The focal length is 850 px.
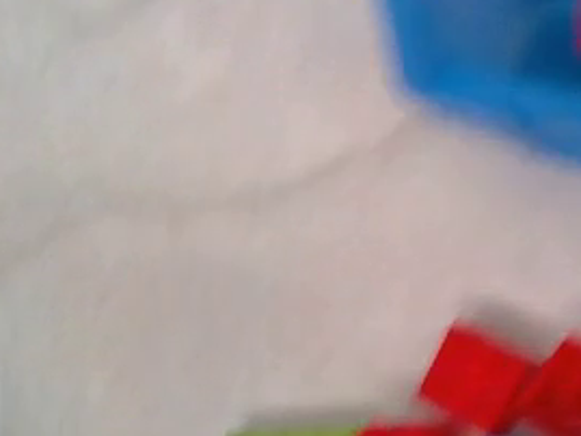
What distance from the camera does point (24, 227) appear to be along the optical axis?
0.459 m

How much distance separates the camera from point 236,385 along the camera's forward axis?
0.362 metres

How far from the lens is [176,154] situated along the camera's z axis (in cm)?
41.4

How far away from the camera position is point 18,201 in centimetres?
46.7

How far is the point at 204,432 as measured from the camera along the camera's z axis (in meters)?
0.365

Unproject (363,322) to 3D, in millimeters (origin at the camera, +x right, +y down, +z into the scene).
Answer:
(30, 42, 336)

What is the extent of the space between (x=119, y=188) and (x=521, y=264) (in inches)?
8.22

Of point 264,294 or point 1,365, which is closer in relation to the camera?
point 264,294

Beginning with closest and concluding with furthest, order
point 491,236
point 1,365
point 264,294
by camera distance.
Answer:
point 491,236, point 264,294, point 1,365

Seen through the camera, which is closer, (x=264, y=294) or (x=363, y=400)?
(x=363, y=400)

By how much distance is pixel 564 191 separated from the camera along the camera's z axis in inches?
11.94

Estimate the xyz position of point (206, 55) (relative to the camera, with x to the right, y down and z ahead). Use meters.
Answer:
(-0.039, -0.078, 0.421)

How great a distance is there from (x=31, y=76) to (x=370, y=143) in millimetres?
220

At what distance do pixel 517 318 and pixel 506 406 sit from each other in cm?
3.7

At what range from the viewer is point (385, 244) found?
0.339 metres

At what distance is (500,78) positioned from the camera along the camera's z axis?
26.8 centimetres

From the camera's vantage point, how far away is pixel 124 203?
42.4 cm

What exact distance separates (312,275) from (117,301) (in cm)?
10.6

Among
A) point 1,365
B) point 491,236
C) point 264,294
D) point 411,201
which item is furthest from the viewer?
point 1,365

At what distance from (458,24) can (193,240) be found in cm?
16.7

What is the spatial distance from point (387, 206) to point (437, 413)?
8.6 centimetres

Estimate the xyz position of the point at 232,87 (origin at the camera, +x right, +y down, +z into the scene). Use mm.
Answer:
(-25, -60, 406)
